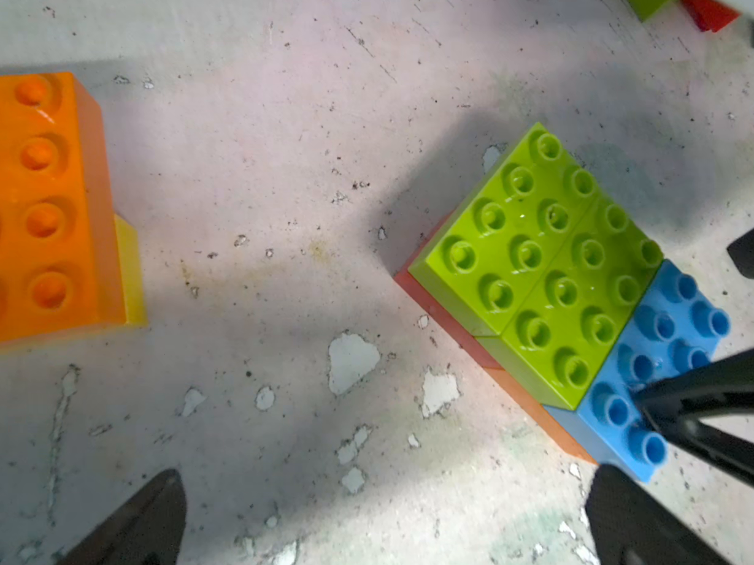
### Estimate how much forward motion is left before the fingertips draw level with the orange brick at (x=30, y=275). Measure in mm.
Approximately 23 millimetres.

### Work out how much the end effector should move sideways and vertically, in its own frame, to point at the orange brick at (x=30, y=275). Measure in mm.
Left 86 millimetres, then up 36 millimetres.

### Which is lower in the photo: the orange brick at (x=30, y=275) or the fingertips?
The fingertips.

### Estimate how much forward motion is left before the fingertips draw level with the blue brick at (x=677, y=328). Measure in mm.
Approximately 45 millimetres.

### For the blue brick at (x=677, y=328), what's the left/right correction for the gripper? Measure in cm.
Right 9 centimetres.

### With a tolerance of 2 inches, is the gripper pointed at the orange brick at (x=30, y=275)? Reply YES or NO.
NO.

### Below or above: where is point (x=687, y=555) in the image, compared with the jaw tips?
Below.

